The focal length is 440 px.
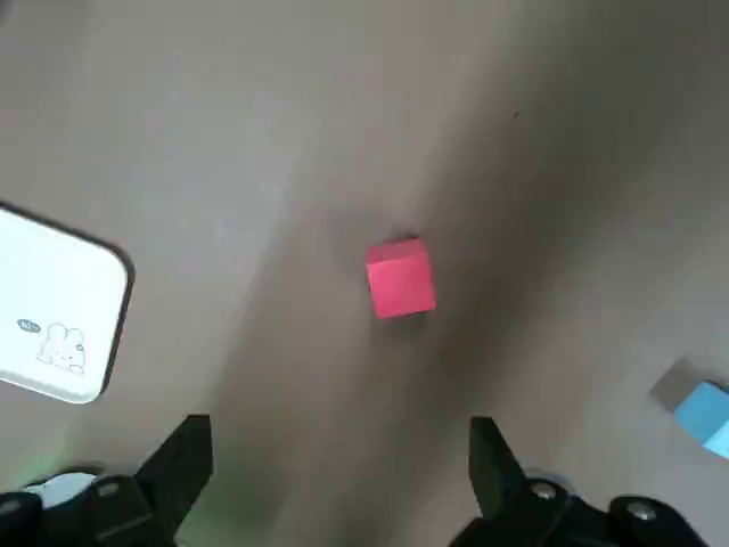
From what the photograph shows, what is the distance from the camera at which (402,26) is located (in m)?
0.411

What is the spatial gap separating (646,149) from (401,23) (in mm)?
274

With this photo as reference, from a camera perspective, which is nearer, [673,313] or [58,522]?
[58,522]

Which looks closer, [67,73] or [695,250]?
[67,73]

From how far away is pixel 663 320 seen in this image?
19.75 inches

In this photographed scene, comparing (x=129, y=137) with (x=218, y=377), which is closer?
(x=129, y=137)

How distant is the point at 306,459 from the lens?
58.5 cm

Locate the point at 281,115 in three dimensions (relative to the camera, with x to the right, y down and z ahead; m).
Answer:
(-0.085, -0.164, 0.441)

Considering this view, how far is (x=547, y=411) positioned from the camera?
54.9cm

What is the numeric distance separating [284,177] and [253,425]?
0.320 meters

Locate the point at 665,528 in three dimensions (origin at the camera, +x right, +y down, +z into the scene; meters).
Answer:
(0.058, 0.048, 0.084)

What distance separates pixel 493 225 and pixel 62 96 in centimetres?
46.0

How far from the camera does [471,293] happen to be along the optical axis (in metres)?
0.499

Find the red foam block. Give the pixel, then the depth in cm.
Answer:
(401, 277), 42.6 cm

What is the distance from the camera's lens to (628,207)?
1.514 feet

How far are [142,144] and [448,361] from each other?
0.413 m

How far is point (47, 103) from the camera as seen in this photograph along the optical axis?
442 mm

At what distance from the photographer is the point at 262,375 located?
21.39 inches
